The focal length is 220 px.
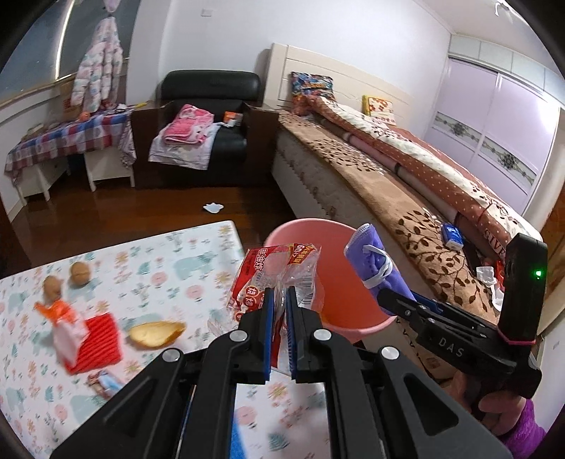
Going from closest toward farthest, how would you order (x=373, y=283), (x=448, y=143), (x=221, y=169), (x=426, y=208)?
(x=373, y=283) → (x=426, y=208) → (x=221, y=169) → (x=448, y=143)

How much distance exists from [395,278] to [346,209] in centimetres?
56.9

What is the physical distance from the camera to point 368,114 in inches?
67.83

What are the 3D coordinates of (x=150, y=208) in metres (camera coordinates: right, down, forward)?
(-0.769, -0.182, 1.115)

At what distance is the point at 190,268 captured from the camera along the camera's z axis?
29.3 centimetres

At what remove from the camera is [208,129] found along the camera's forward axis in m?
1.159

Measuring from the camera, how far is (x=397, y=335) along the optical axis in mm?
505

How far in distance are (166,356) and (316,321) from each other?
63 millimetres

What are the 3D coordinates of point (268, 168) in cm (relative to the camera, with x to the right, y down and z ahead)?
(-7.9, -46.7, 138.7)

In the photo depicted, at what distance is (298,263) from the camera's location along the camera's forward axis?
0.146m

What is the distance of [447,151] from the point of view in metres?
2.022

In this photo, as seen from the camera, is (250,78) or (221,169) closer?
(221,169)

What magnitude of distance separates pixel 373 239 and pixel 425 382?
156 mm

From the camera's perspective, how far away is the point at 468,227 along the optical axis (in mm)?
483

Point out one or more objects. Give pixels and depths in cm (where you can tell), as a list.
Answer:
- crinkled red-and-clear snack wrapper [274, 274]
- pink bucket [348, 318]: 42.1 cm
- floral tablecloth [170, 268]: 28.4 cm
- peel [155, 334]: 19.8 cm

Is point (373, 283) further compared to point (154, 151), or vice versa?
point (154, 151)

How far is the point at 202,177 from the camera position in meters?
1.285

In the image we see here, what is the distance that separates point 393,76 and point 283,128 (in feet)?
5.551
